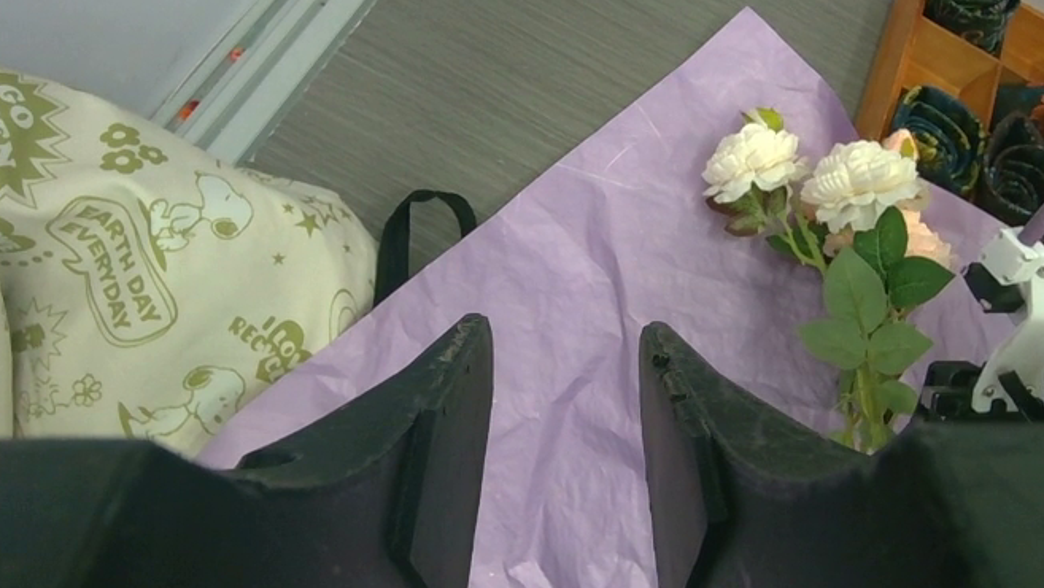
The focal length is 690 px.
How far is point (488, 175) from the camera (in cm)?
49.1
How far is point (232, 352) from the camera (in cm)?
32.9
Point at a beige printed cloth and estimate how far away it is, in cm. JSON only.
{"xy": [131, 278], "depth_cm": 30.8}
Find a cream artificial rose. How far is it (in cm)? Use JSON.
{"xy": [866, 177], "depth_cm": 43.0}
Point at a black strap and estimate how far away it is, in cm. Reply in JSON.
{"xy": [393, 255], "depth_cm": 41.1}
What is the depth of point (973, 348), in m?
0.496
